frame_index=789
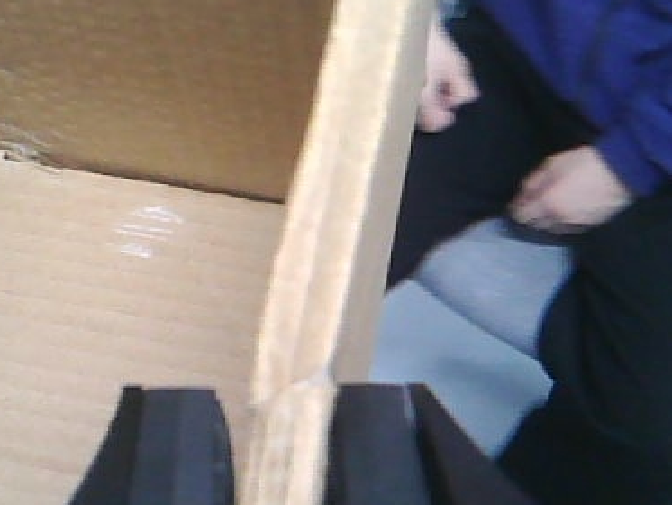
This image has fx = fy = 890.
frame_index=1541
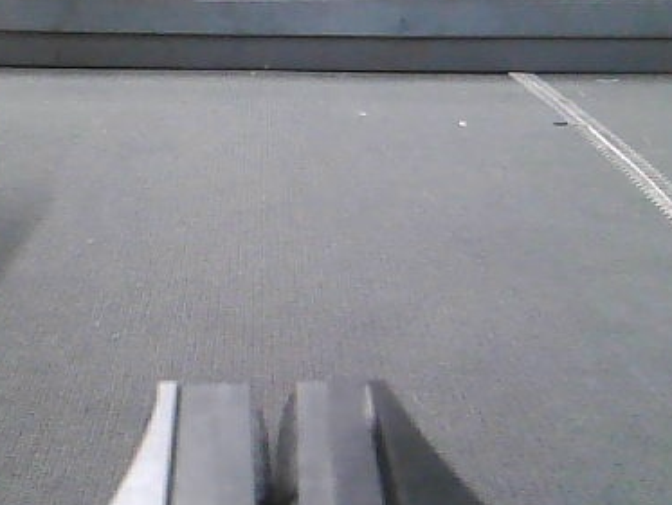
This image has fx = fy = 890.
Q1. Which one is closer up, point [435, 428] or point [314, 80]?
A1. point [435, 428]

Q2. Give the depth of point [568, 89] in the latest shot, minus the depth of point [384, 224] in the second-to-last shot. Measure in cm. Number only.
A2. 75.6

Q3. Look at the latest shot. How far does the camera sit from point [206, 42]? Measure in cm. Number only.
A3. 96.4

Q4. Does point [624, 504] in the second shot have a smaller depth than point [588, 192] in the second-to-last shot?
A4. Yes.

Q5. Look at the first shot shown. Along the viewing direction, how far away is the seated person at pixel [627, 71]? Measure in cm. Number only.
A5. 86.9

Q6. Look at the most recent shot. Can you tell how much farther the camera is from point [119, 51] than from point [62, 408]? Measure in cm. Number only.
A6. 58.2

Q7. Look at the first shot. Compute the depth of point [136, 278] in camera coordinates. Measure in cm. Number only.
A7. 35.5

